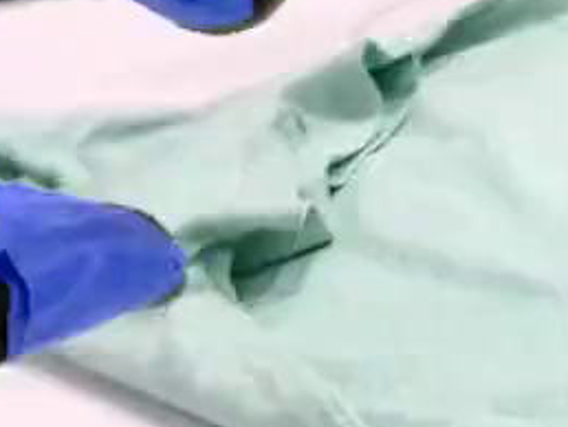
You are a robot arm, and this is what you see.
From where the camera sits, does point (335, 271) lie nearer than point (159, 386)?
No

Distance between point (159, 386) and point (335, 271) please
0.052 m

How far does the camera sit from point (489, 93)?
0.280 m

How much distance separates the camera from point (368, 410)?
0.152 m

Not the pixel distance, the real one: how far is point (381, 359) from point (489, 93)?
0.133 m

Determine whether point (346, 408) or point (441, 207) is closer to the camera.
Point (346, 408)

